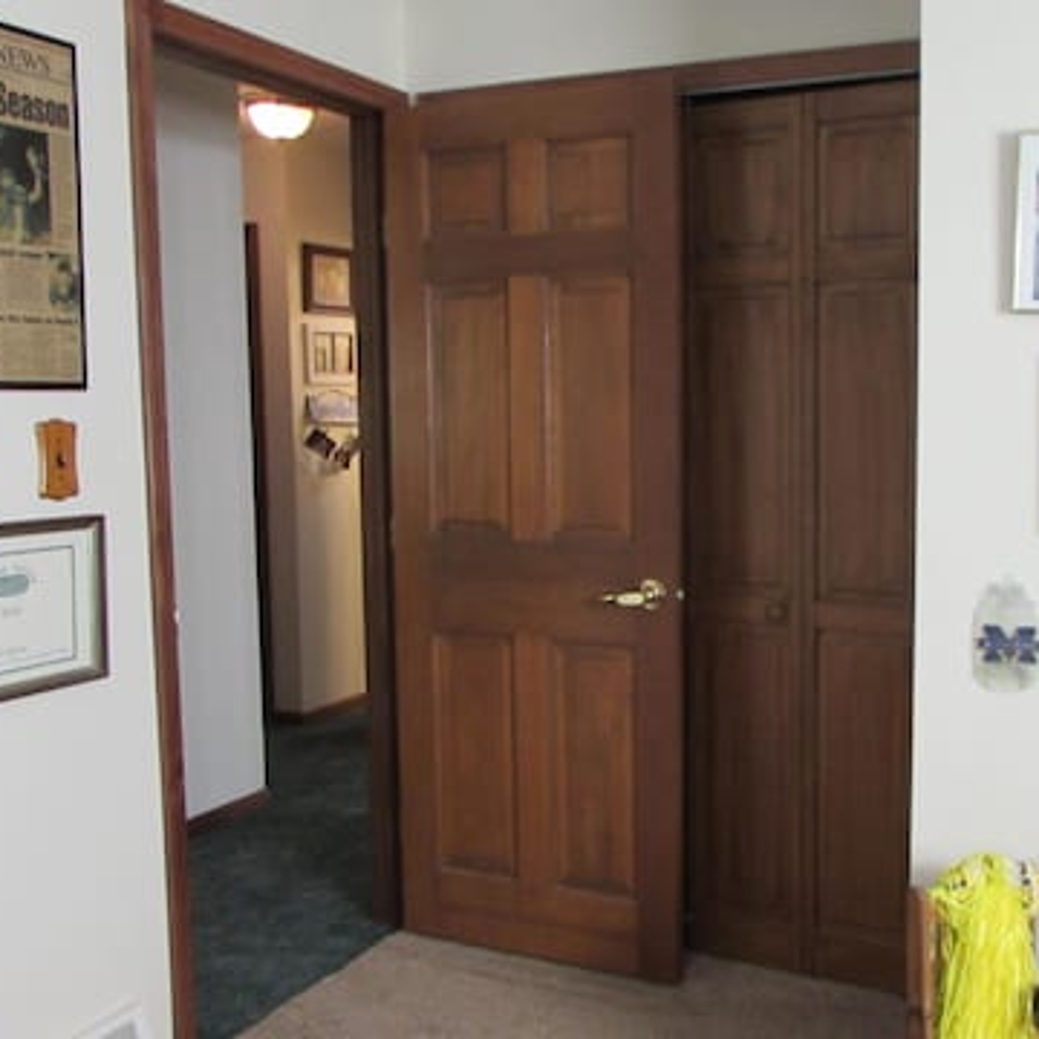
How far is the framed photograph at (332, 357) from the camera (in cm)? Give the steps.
Endpoints: (330, 319), (330, 386)
Actual size ~ 29.4 cm
Size in pixels = 386 - 319 = 67 px
Focal length ~ 1210 px
Distance = focal length * actual size / size in pixels = 1210 * 29.4 / 67 = 531.0 cm
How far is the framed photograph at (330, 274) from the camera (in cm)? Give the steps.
Endpoints: (325, 244), (325, 314)
Actual size ~ 30.3 cm
Size in pixels = 314 - 244 = 70 px
Distance = focal length * actual size / size in pixels = 1210 * 30.3 / 70 = 523.8 cm
